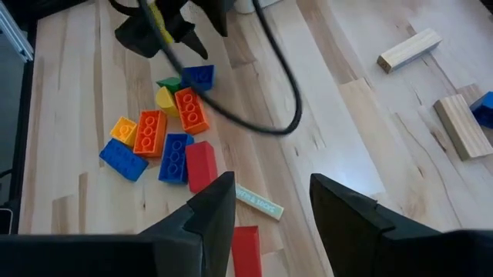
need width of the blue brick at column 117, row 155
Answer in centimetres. About 3.2 centimeters.
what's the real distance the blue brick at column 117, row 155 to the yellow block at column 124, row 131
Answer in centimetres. About 3.6 centimeters.
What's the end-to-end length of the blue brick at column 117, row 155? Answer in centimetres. Looks like 6.4 centimeters.
